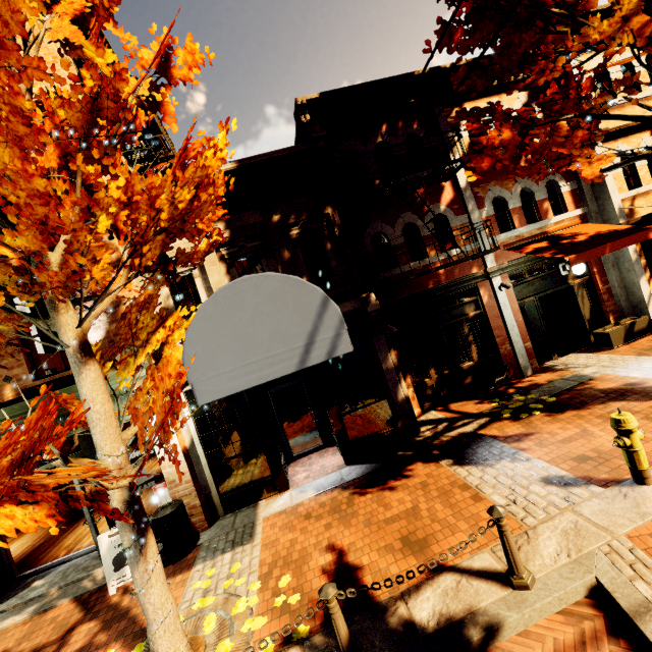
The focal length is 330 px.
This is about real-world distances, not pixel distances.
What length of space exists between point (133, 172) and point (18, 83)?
1338 millimetres

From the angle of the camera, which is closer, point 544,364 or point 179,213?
point 179,213

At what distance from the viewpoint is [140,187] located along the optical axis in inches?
130

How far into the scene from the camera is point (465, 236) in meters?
9.77

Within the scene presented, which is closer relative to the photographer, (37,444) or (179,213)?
(37,444)

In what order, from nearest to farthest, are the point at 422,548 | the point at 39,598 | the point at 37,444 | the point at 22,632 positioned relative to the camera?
1. the point at 37,444
2. the point at 422,548
3. the point at 22,632
4. the point at 39,598

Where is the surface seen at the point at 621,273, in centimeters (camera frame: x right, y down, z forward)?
(933, -165, 1028)

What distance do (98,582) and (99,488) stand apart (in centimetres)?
550

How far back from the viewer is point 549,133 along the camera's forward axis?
5.47m

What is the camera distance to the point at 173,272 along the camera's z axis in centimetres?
444

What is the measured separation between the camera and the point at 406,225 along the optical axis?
9.70m

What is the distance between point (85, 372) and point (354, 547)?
14.8 ft

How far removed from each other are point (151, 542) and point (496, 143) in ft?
25.6

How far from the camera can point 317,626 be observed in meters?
3.93

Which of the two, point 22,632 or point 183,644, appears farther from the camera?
point 22,632

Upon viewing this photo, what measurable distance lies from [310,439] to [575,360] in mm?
8114

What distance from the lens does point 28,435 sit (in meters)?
2.15

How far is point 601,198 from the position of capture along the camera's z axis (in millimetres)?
10133

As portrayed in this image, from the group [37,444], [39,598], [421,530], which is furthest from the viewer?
[39,598]

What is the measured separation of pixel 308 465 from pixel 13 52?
8.74m

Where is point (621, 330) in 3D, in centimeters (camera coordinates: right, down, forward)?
(862, 13, 950)

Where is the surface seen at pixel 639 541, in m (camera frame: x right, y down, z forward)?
(3.49, 2.40, 3.63)

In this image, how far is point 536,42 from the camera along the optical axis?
6406 millimetres
